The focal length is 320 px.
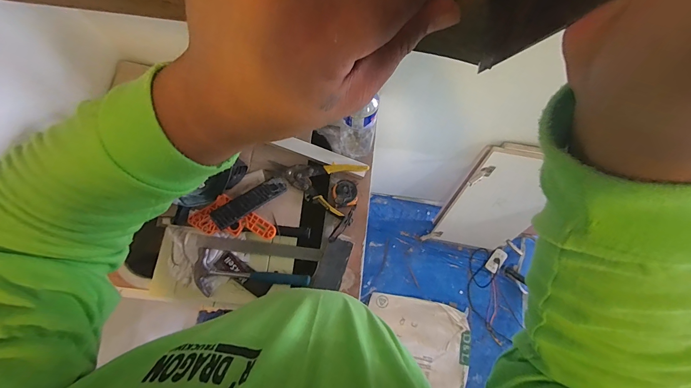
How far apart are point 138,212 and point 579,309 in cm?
27.6

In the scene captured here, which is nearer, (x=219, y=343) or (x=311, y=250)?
(x=219, y=343)

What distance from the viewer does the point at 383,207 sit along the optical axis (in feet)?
5.495

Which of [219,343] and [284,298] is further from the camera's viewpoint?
[284,298]

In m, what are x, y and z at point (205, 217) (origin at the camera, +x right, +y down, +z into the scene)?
(-0.308, 0.051, 0.700)

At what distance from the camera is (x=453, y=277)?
1540mm

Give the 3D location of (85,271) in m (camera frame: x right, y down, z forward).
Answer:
(-0.204, 0.061, 0.250)

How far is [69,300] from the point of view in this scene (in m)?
0.231

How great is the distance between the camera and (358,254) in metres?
0.732

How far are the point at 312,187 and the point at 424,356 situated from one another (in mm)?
1079

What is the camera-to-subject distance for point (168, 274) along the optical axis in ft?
2.286

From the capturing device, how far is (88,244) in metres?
0.240

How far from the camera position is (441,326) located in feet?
4.764

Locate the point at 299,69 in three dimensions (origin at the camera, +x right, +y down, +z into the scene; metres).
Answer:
(-0.017, -0.046, 0.117)

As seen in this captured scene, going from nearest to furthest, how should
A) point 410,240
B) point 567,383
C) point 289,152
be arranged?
point 567,383
point 289,152
point 410,240

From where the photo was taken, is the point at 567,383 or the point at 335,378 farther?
the point at 335,378

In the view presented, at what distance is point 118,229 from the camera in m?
0.239

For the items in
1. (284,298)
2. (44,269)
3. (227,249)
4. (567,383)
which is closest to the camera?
(567,383)

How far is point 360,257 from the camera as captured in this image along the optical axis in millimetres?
731

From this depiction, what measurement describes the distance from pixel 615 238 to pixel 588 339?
0.317ft

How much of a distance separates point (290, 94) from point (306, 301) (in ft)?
0.976

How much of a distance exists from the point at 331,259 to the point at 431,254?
3.317ft
